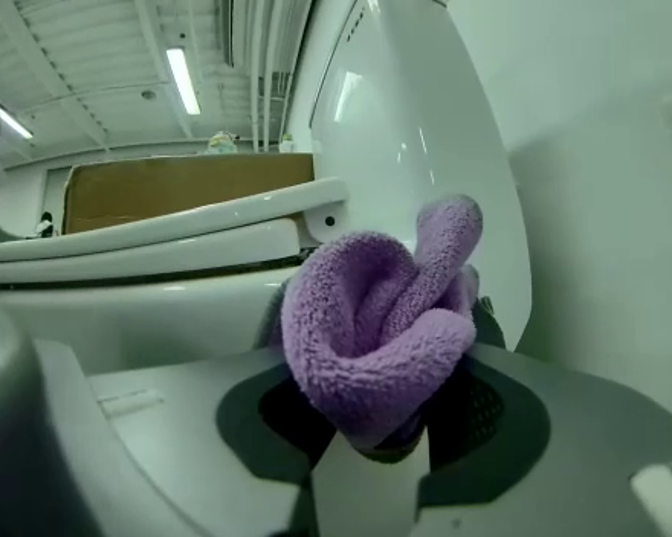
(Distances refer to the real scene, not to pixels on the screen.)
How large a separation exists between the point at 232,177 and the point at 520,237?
52.0cm

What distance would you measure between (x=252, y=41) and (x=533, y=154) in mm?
2663

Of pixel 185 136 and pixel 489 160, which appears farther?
pixel 185 136

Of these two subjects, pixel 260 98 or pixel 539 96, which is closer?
pixel 539 96

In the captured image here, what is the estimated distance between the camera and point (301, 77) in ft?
6.127

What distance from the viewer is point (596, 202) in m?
0.165

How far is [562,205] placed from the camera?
0.211 metres

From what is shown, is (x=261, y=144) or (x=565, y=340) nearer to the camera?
(x=565, y=340)

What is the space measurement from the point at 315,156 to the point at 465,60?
34.0 cm

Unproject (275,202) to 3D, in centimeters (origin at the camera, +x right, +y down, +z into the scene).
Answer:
(-3.3, -3.4, 12.1)

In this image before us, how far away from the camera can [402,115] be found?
5.95 inches

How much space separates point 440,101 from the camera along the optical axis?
14.8 cm

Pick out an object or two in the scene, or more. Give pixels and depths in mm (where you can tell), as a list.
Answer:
- bunched cloth [379,328]
- tank [402,115]: 151 mm

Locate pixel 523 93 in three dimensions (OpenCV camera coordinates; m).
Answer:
(0.274, -0.258, 0.210)

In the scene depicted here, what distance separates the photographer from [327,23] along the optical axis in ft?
3.318

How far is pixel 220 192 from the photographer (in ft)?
1.516

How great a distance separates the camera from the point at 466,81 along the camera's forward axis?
158mm
